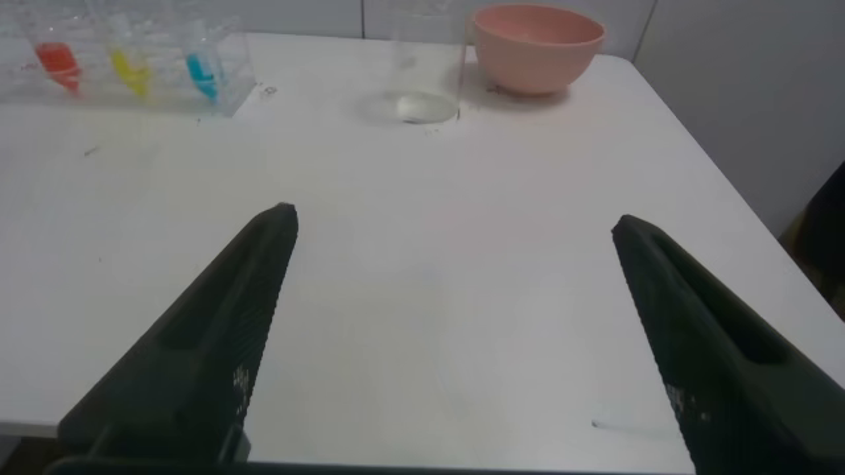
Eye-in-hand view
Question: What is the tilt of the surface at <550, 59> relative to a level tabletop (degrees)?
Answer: 70°.

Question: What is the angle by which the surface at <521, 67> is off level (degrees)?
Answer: 68°.

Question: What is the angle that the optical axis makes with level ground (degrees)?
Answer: 43°.

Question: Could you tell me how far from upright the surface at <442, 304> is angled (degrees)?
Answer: 90°.

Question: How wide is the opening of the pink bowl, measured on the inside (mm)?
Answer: 136 mm.

